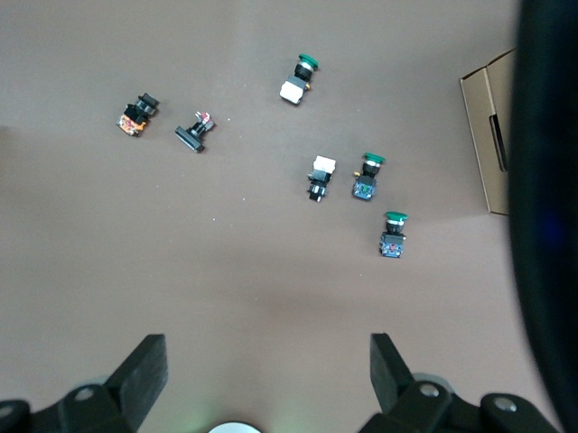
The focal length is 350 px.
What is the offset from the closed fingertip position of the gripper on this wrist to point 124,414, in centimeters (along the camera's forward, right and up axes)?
(-4.8, -4.5, -0.6)

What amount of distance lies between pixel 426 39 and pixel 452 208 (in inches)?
11.77

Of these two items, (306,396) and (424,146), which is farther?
(306,396)

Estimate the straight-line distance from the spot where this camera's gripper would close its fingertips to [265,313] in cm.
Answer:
52.0

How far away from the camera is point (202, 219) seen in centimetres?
65.2

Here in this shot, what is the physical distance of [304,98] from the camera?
0.617 meters

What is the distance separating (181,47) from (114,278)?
0.450 metres

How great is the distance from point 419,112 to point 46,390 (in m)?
0.910

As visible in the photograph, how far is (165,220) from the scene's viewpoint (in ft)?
2.152

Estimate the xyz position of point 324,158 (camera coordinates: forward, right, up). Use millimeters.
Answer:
(609, 58, 104)

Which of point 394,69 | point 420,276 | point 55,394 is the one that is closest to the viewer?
point 394,69

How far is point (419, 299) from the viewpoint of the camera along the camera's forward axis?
65.1cm

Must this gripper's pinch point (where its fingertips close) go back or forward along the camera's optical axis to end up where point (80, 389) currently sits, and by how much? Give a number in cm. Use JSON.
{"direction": "back", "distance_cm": 5.6}

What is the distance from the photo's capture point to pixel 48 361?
70.2cm

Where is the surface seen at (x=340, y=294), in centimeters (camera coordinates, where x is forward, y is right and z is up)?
(65.7, 9.3, -14.4)

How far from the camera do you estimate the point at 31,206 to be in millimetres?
665

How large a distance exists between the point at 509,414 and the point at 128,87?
706 mm

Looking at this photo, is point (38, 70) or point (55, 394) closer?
point (38, 70)

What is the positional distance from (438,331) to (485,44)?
51.8cm

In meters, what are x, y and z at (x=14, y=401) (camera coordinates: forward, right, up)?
(0.108, -0.086, -0.057)

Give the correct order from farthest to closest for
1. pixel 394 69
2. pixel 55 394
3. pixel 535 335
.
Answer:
pixel 55 394
pixel 394 69
pixel 535 335

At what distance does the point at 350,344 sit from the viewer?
66.7 cm

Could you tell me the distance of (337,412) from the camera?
68.5 centimetres

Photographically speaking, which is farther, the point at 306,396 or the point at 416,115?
the point at 306,396

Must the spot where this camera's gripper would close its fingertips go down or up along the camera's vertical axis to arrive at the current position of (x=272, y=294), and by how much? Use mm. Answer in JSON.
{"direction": "down", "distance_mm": 86}

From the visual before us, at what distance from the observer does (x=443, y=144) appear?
61.5 cm

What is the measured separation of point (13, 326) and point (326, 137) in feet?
2.368
